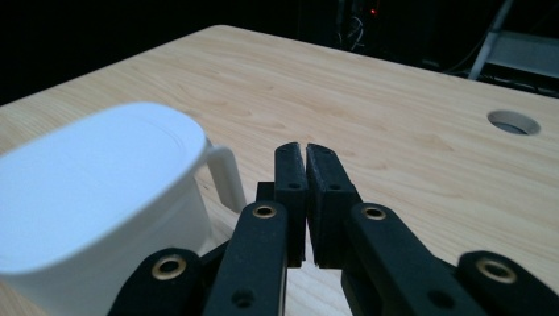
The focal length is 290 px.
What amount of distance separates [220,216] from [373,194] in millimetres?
132

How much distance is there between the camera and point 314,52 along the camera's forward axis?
19.31 inches

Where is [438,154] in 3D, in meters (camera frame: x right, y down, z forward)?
(0.159, -0.003, 0.285)

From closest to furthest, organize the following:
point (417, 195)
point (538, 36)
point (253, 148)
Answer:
1. point (417, 195)
2. point (253, 148)
3. point (538, 36)

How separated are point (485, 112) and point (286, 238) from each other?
37.7cm

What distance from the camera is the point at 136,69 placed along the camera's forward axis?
45.5cm

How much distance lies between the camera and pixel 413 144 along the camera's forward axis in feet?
0.980

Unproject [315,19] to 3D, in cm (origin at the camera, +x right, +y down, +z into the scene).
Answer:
(19.4, -73.5, 151.2)

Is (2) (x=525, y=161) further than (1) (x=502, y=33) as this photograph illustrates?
No

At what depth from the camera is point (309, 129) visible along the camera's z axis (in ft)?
1.055

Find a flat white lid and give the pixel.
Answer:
[92,179]

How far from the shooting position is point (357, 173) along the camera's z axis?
26.8 centimetres

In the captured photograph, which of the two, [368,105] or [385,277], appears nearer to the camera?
[385,277]

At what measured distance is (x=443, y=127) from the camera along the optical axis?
32.0 cm

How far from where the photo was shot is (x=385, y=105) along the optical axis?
35.6cm

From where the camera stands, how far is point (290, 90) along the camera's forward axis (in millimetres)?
392

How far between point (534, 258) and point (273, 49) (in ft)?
1.455

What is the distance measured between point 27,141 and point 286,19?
129.4 cm
